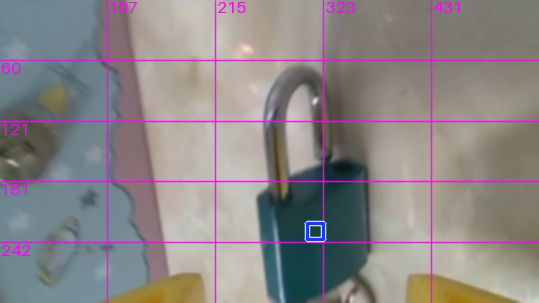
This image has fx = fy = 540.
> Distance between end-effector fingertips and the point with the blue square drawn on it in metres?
0.017
